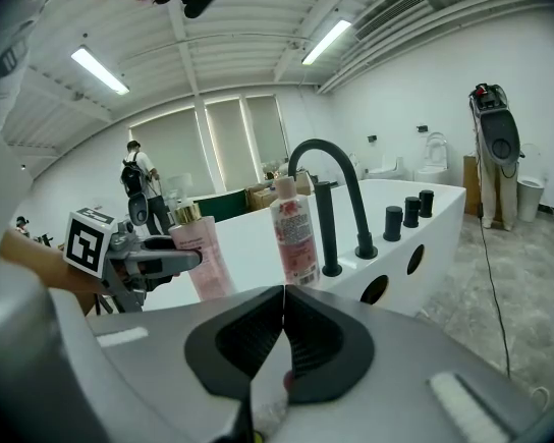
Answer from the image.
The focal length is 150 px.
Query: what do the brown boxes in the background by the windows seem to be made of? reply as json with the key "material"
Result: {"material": "cardboard"}
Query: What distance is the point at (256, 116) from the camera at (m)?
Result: 2.92 metres
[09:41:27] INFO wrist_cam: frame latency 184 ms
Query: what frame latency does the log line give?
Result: the log gives a frame latency of 184 ms.
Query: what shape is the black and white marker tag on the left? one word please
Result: square
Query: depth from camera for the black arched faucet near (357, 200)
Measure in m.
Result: 0.29 metres
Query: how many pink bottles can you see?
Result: there are two pink bottles.
